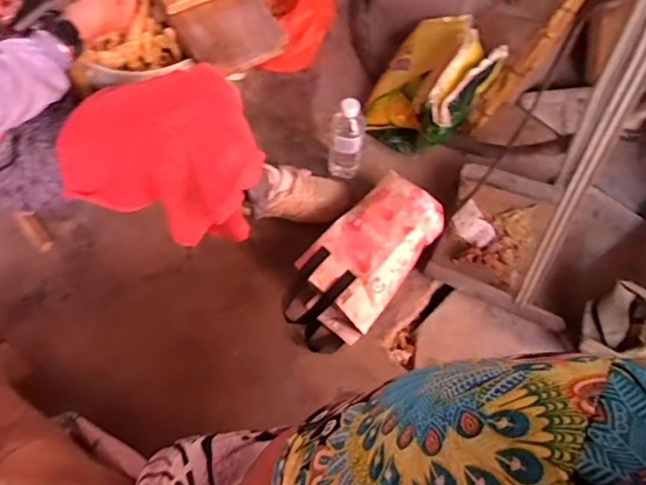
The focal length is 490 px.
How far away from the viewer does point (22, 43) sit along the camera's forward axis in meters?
0.63

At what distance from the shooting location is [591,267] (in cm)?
101.0

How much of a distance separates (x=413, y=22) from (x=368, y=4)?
138 millimetres

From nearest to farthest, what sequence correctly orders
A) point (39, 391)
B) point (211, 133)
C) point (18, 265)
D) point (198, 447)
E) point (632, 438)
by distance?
point (632, 438) < point (198, 447) < point (211, 133) < point (39, 391) < point (18, 265)

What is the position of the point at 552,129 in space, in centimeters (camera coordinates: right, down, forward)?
(52.3, -26.0, 115.6)

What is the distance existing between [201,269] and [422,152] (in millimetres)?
525

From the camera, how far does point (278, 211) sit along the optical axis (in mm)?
1007

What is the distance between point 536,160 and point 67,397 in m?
0.99

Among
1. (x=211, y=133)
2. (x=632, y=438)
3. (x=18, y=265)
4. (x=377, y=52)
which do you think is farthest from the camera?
(x=377, y=52)

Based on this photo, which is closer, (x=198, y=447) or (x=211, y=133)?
(x=198, y=447)

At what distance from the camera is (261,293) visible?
0.95 m

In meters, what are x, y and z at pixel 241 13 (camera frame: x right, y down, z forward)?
(-0.140, -0.394, 0.833)

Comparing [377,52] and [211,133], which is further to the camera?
[377,52]

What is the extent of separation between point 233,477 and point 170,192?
0.40 m

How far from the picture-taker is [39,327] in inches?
35.87

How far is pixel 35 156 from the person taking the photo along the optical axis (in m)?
0.71

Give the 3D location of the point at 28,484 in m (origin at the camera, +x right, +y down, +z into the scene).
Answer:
(-0.397, 0.325, 0.634)

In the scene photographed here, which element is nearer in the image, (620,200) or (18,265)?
(18,265)

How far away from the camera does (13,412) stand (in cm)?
72.4

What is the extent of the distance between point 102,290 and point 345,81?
2.428ft

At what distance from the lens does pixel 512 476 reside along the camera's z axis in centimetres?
19.4

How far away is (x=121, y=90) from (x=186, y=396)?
20.87 inches

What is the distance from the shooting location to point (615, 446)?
179 mm
